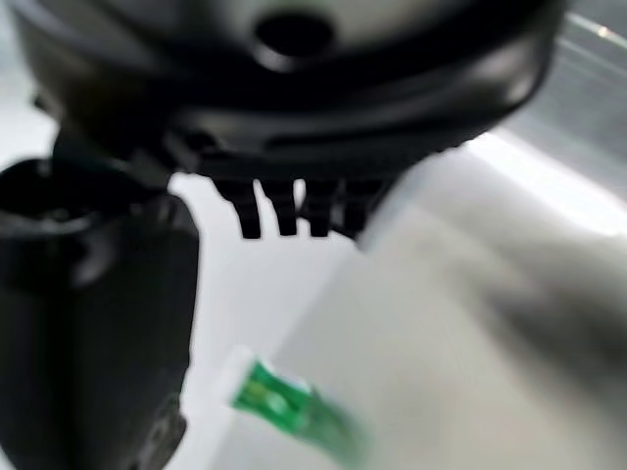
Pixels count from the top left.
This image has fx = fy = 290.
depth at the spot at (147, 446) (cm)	7.6
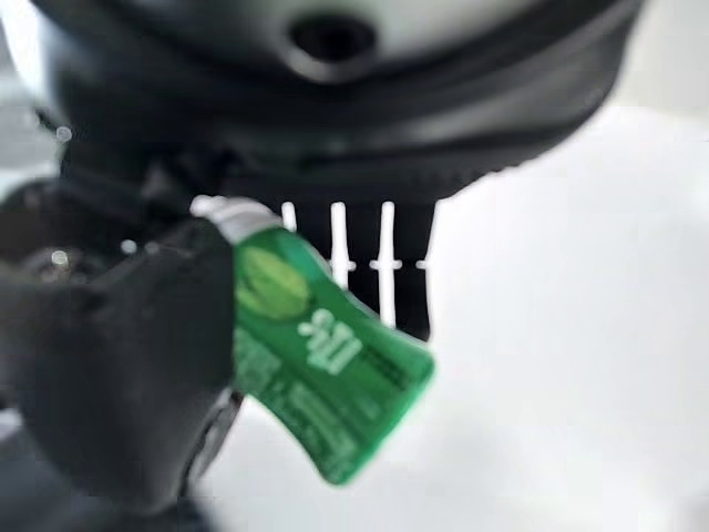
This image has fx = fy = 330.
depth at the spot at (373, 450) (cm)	9.2
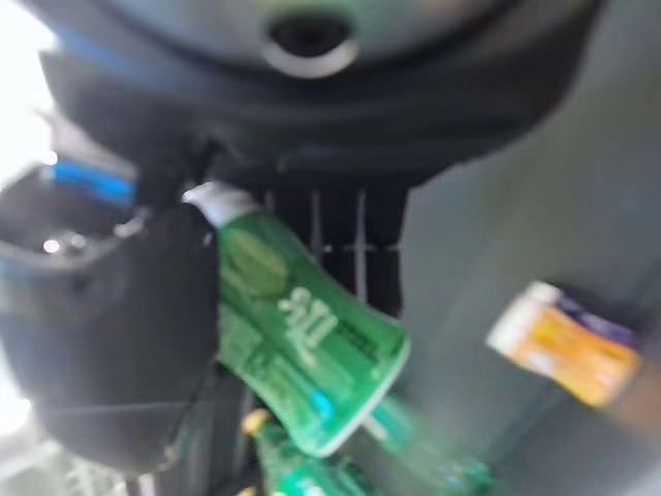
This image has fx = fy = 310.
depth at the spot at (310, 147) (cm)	6.3
